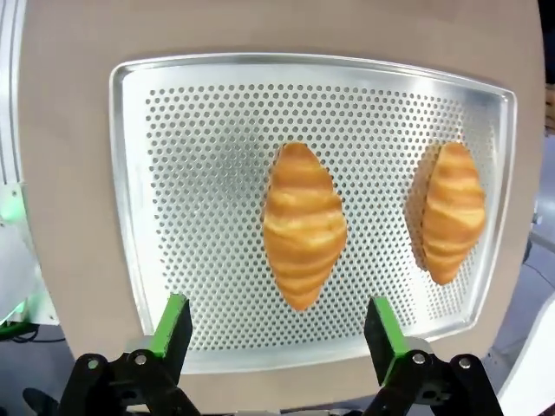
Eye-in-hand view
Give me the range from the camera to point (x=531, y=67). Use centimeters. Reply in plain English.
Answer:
Judging by eye, point (x=531, y=67) is 26.2 cm from the camera.
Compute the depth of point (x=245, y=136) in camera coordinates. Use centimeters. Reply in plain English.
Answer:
The depth of point (x=245, y=136) is 25.0 cm.
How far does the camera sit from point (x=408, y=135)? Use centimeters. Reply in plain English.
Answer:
From the lens, point (x=408, y=135) is about 26.9 cm away.
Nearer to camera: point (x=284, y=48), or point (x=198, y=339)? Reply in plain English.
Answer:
Depth-wise, of point (x=284, y=48) and point (x=198, y=339), the nearer is point (x=284, y=48).
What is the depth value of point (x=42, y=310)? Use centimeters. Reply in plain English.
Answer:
Point (x=42, y=310) has a depth from the camera of 40.2 cm.
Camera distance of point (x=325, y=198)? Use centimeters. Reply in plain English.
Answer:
Point (x=325, y=198) sits 23.7 cm from the camera.
